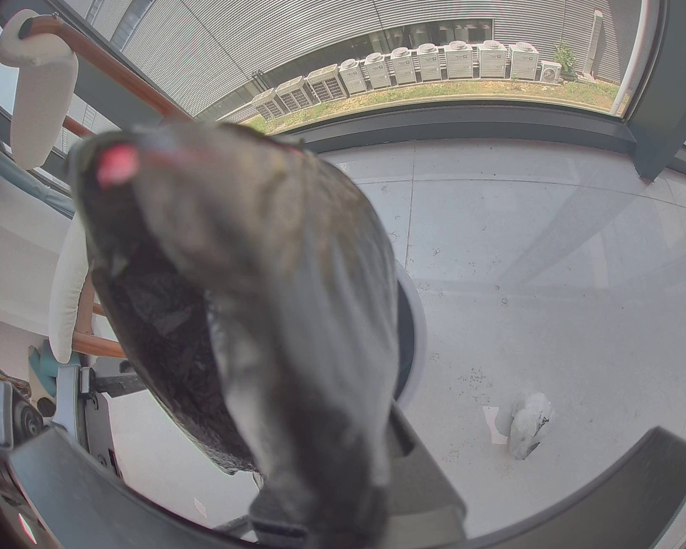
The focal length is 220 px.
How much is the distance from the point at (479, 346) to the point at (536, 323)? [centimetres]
Approx. 11.8 centimetres

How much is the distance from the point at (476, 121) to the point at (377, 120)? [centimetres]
Approx. 26.1 centimetres

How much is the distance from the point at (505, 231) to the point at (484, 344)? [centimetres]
Approx. 22.8 centimetres

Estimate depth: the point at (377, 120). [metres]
Approx. 0.511 metres

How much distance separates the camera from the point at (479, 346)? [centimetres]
Approx. 34.1 centimetres

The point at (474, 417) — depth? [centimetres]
Approx. 31.1 centimetres

